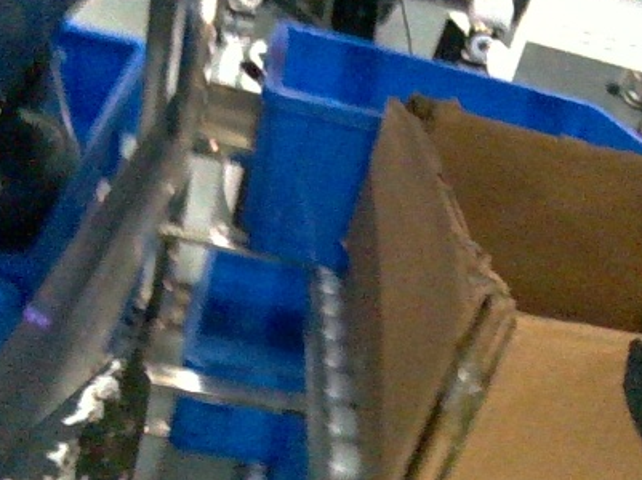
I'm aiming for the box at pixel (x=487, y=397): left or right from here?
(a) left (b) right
b
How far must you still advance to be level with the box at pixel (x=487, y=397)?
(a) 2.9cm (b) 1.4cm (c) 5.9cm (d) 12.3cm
d
